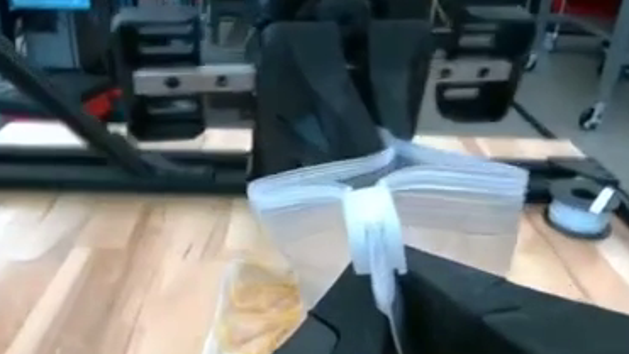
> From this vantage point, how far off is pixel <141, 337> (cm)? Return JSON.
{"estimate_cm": 39.0}
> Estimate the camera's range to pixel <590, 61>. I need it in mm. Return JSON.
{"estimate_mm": 3984}
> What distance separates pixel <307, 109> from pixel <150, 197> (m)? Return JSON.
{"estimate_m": 0.383}
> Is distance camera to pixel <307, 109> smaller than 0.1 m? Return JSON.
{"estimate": false}
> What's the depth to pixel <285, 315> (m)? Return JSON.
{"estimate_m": 0.413}
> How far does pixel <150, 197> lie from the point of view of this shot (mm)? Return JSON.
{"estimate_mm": 567}
